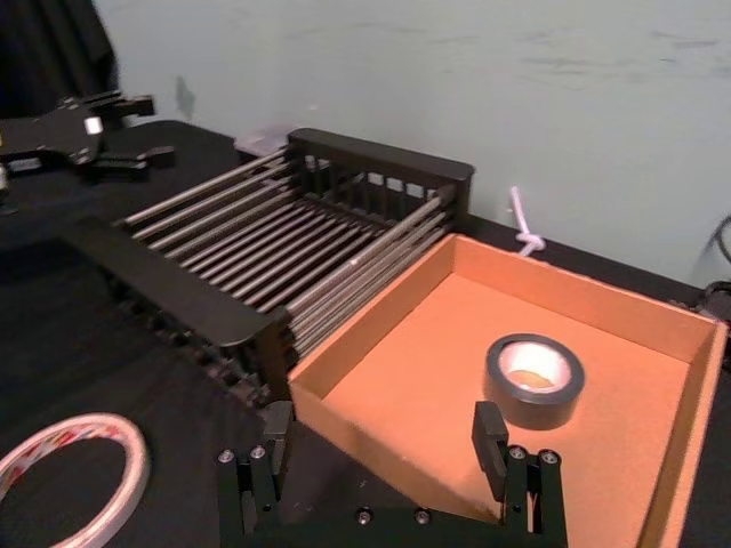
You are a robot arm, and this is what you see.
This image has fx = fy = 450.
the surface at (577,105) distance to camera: 0.381 metres
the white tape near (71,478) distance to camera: 0.267 metres
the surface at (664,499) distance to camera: 0.216 metres
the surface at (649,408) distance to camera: 0.286 metres
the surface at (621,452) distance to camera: 0.263 metres
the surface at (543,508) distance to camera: 0.140 metres
